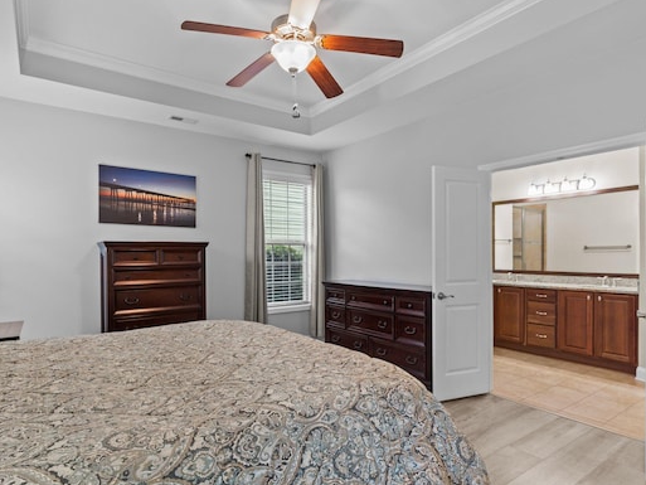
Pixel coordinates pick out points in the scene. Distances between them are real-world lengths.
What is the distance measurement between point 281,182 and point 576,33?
355 centimetres

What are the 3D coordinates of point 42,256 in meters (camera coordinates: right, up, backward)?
(-2.66, -0.13, -3.80)

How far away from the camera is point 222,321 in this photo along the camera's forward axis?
9.11 ft

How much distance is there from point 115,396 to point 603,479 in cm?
265

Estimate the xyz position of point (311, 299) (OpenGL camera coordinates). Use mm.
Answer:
(-160, -786, -5597)

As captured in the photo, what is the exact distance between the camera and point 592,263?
5.06 m

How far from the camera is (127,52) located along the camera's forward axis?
3446 mm

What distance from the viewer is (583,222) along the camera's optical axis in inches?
204

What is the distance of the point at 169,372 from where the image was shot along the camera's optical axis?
169 cm

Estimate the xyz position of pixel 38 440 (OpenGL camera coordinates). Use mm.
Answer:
(-761, -528, -1057)

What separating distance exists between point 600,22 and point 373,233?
116 inches

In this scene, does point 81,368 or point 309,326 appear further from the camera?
point 309,326

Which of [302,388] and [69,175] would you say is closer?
[302,388]

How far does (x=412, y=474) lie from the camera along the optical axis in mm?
1410

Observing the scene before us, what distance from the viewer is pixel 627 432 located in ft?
9.62

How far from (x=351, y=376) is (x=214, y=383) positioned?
1.75 feet

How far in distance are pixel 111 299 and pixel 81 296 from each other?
0.59 meters

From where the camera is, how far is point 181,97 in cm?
400

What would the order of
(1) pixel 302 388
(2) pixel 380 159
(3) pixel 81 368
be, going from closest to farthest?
(1) pixel 302 388 < (3) pixel 81 368 < (2) pixel 380 159

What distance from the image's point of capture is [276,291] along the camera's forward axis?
213 inches

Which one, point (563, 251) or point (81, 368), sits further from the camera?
point (563, 251)

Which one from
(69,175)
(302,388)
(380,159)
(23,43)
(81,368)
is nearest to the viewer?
(302,388)

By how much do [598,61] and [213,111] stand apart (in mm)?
3362
